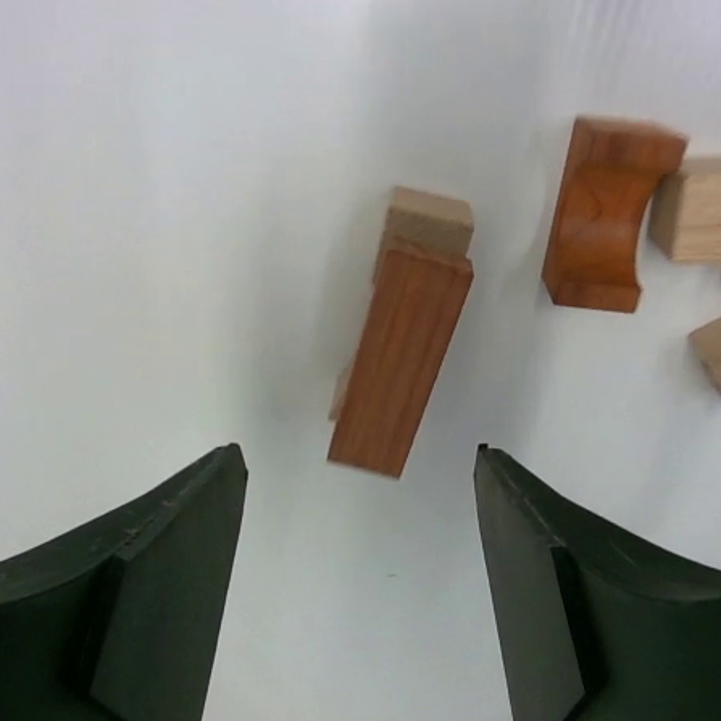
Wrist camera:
(1) Which is positioned farther from the gripper's fingertips, the reddish arch or the mostly hidden tan block located at (428,220)?
Solution: reddish arch
(2) Name the horizontal side of the reddish bar, as seen in the picture, where the gripper is.
Solution: left
(3) Image-space vertical direction of the reddish bar relative to the reddish arch: up or down?
Solution: down
